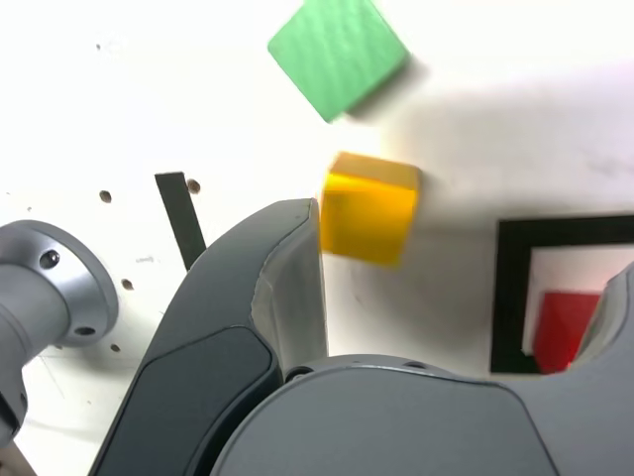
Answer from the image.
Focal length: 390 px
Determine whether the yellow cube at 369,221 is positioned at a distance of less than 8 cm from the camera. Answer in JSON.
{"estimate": false}

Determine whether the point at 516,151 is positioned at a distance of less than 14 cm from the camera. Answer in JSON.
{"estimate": false}

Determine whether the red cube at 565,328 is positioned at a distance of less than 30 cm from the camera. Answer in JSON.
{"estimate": true}

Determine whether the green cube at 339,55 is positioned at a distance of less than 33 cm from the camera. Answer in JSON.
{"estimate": true}

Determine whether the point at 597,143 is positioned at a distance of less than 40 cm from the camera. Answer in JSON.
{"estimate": true}

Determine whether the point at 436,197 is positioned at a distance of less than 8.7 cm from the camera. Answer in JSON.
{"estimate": false}

